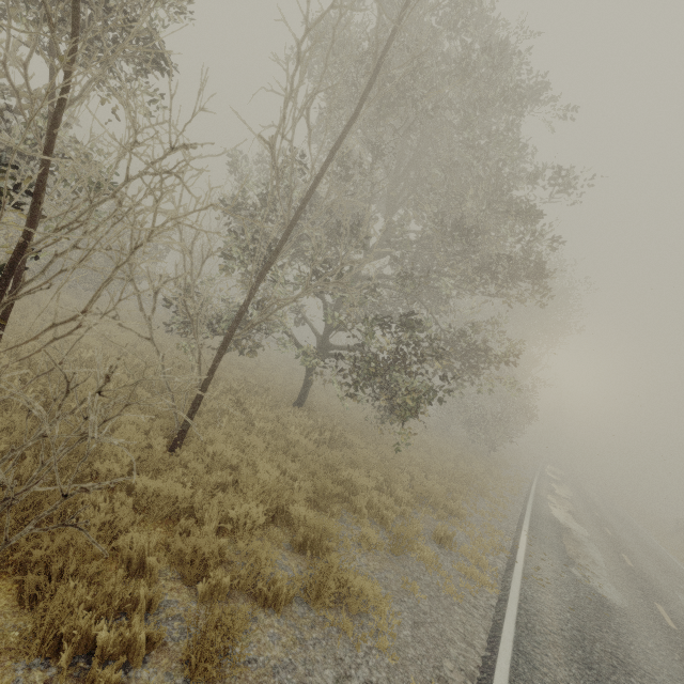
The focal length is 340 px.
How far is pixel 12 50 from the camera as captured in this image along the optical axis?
5129 millimetres

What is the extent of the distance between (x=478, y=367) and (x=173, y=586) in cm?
1182

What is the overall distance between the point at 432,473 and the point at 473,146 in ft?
39.1

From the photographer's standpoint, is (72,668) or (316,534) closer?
(72,668)

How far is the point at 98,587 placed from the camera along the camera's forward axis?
358cm

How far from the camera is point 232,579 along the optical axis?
4328mm

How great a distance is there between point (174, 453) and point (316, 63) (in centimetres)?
1498

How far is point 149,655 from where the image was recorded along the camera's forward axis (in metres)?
3.25

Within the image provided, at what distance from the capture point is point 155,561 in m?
3.99

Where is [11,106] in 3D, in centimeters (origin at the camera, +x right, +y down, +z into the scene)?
(-586, -417, 606)

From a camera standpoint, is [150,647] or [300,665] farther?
[300,665]

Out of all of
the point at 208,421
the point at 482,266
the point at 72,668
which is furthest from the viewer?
the point at 482,266

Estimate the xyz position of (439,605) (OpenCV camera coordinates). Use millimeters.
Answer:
(1703, 4589, 5957)

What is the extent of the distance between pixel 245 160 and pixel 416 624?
1718 centimetres

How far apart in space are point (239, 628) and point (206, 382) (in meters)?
4.65

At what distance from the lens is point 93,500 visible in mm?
4770

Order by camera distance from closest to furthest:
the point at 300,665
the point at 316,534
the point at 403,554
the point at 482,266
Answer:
1. the point at 300,665
2. the point at 316,534
3. the point at 403,554
4. the point at 482,266

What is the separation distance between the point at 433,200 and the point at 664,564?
19.9m

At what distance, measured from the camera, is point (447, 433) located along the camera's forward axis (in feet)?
95.1

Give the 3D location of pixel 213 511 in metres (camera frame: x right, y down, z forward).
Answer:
(-2.02, 2.66, 5.38)

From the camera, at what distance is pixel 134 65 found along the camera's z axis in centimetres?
584

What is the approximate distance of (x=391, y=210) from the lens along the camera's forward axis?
47.6 feet

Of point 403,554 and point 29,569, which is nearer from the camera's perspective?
point 29,569
